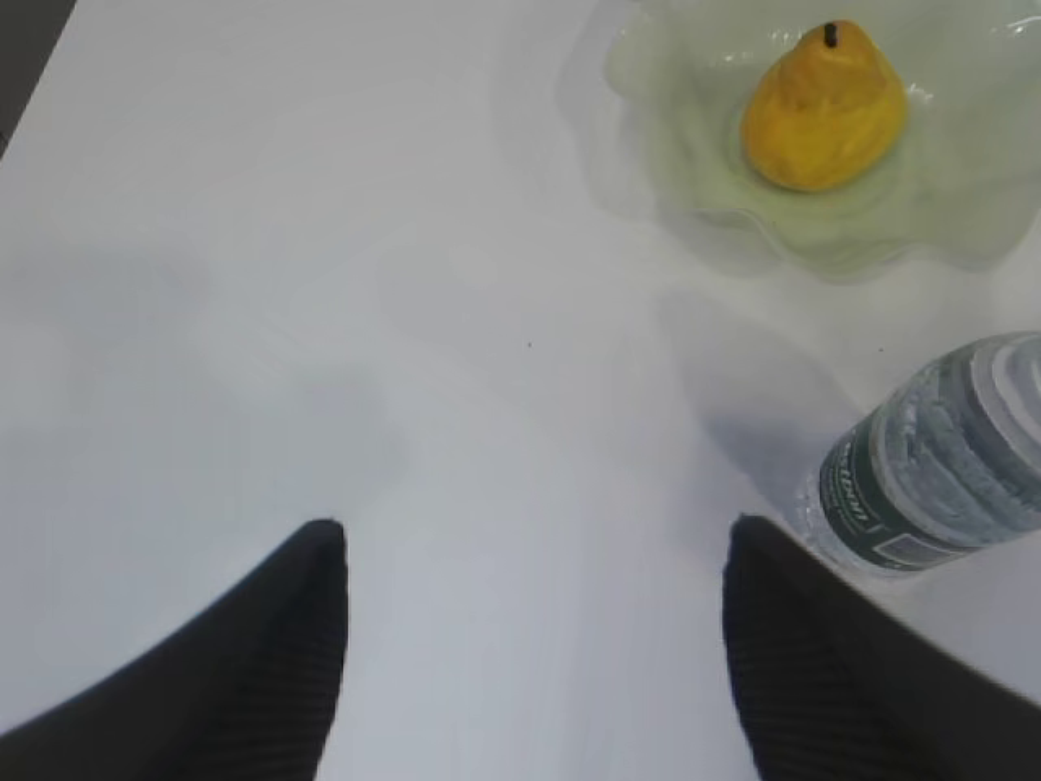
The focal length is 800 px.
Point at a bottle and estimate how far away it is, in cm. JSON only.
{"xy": [931, 480], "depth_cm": 24.8}
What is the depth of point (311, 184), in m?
0.43
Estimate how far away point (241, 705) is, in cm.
8.0
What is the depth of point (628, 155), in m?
0.43
